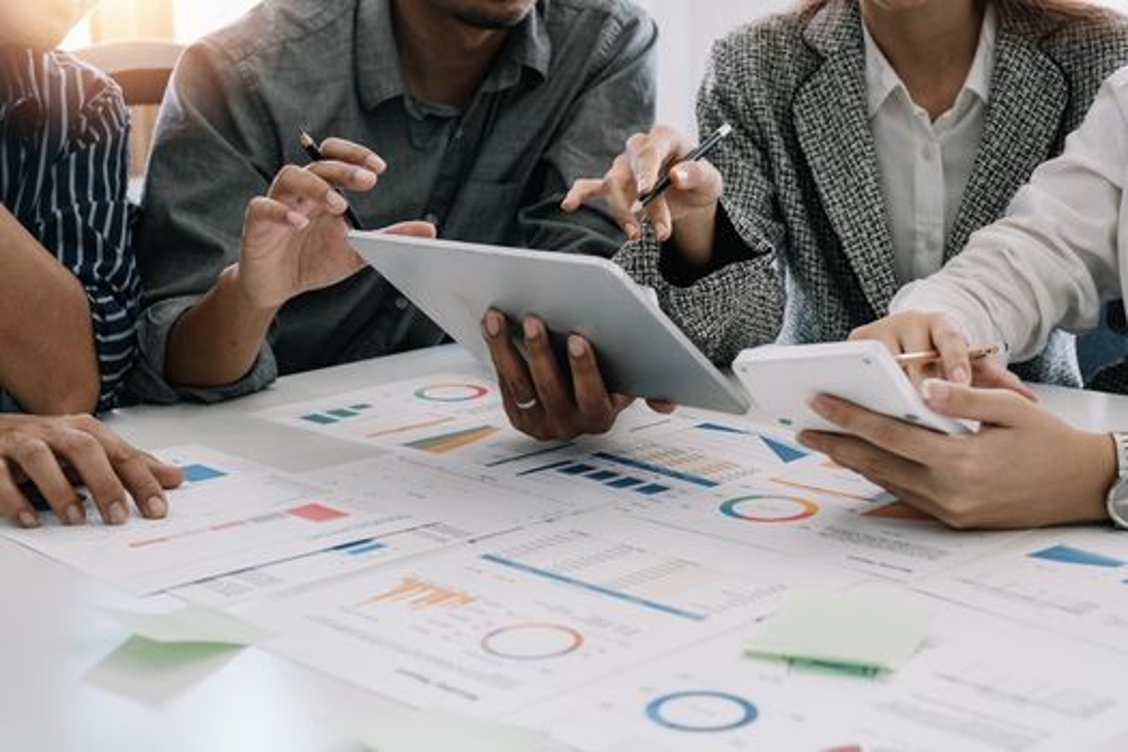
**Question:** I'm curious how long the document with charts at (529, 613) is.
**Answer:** 0.275 meters.

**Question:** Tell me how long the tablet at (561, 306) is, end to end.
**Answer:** 0.239 meters.

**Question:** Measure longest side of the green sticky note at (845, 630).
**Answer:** 0.078 meters.

